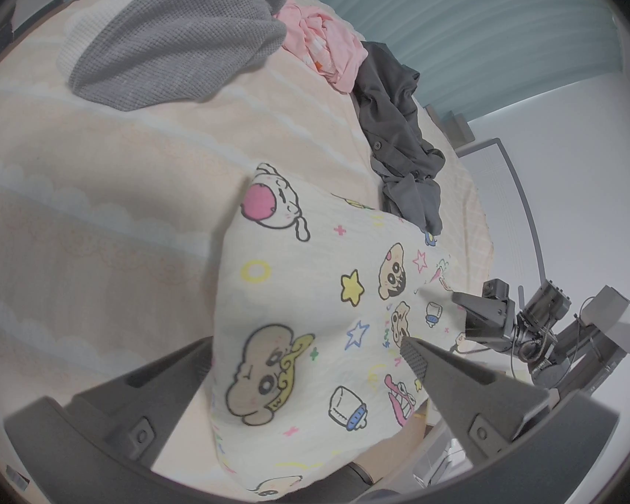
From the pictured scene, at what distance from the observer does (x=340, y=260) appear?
10.8 centimetres

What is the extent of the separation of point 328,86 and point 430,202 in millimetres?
240

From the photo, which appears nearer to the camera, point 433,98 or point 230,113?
point 230,113

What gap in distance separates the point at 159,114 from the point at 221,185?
0.256 feet

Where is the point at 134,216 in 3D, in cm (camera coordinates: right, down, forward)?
(-10.7, -2.1, 8.5)

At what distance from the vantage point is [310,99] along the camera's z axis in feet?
0.688

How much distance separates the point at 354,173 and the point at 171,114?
0.206 metres

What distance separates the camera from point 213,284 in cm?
11.2

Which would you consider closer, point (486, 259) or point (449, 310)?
point (449, 310)

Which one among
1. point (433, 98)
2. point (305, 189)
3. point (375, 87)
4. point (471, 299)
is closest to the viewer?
point (305, 189)

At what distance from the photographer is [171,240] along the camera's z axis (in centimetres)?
9.9

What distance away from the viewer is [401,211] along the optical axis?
231 millimetres

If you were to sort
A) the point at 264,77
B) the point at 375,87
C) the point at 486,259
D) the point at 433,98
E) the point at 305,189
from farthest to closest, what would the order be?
1. the point at 433,98
2. the point at 486,259
3. the point at 375,87
4. the point at 264,77
5. the point at 305,189

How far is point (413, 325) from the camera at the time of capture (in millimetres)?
191

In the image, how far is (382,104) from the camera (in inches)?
9.54

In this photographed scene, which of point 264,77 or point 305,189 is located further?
point 264,77

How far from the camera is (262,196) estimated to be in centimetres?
9.8

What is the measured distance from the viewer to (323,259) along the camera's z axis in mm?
101

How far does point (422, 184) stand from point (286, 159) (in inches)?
7.97

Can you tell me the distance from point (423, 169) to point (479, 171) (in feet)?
5.249

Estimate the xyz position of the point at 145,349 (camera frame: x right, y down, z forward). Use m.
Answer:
(-0.094, 0.056, 0.078)

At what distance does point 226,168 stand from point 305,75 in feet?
0.711

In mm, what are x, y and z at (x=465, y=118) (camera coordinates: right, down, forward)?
(1435, -1248, 1276)
